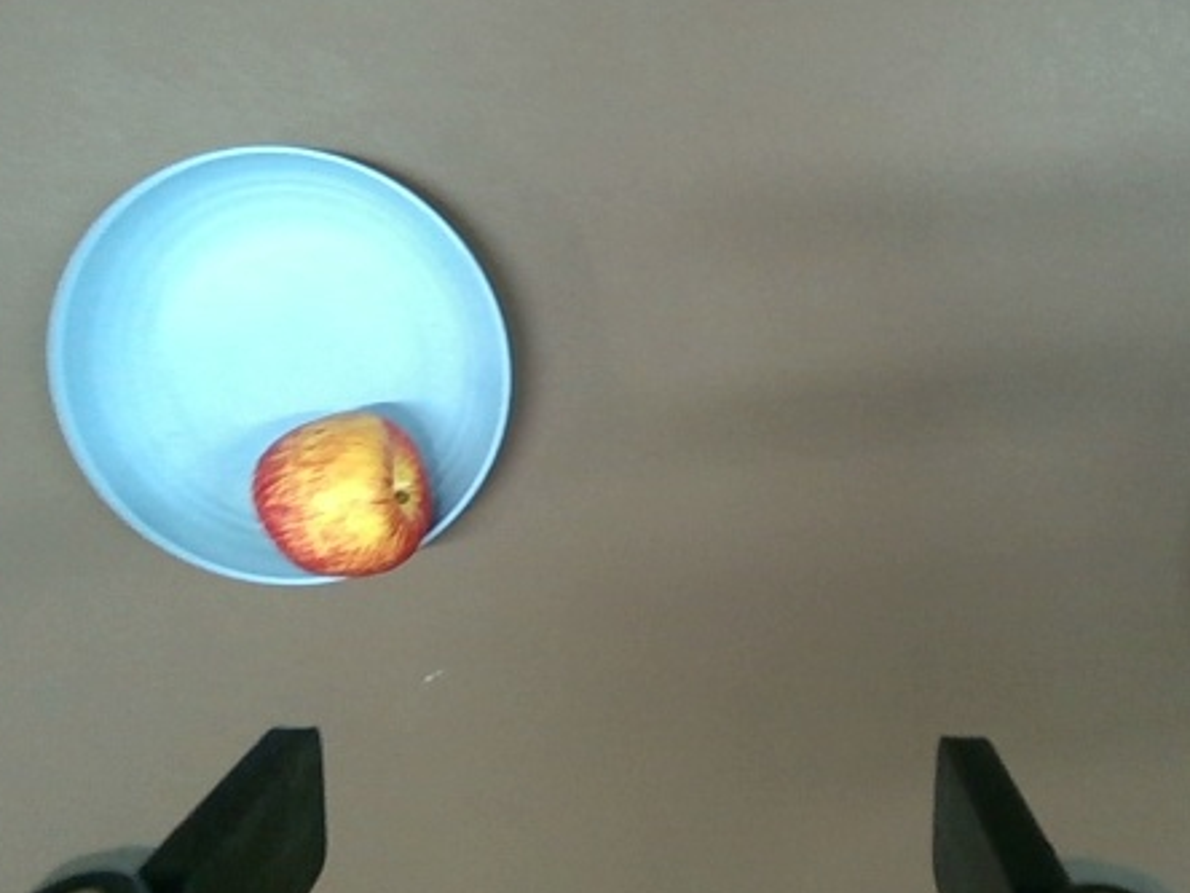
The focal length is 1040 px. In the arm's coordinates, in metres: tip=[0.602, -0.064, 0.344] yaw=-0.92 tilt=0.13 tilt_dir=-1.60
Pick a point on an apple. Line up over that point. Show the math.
Apple: at (341, 484)
Where the gripper would land: (601, 410)
Error right in the image ≈ -0.111 m
Error up in the image ≈ -0.017 m
Image right, in the arm's axes = (cos(yaw), sin(yaw)) = (cos(-0.92), sin(-0.92)) = (0.606, -0.796)
Image up, in the arm's axes = (-sin(yaw), cos(yaw)) = (0.796, 0.606)
Move = error right × image right + error up × image up = -0.111 × (0.606, -0.796) + (-0.017) × (0.796, 0.606) = (-0.081, 0.078) m
Target = tip + move = (0.602, -0.064) + (-0.081, 0.078) = (0.521, 0.014) m
Distance to move = √((-0.081)² + 0.078²) = 0.112 m
Already lined up (within 0.02 m)? 0.112 ≥ 0.02, so no
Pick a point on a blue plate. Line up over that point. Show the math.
Blue plate: at (263, 290)
Where the gripper would land: (601, 410)
Error right in the image ≈ -0.152 m
Error up in the image ≈ 0.063 m
Image right, in the arm's axes = (cos(yaw), sin(yaw)) = (cos(-0.92), sin(-0.92)) = (0.606, -0.796)
Image up, in the arm's axes = (-sin(yaw), cos(yaw)) = (0.796, 0.606)
Move = error right × image right + error up × image up = -0.152 × (0.606, -0.796) + 0.063 × (0.796, 0.606) = (-0.042, 0.159) m
Target = tip + move = (0.602, -0.064) + (-0.042, 0.159) = (0.560, 0.095) m
Distance to move = √((-0.042)² + 0.159²) = 0.164 m
Already lined up (within 0.02 m)? 0.164 ≥ 0.02, so no
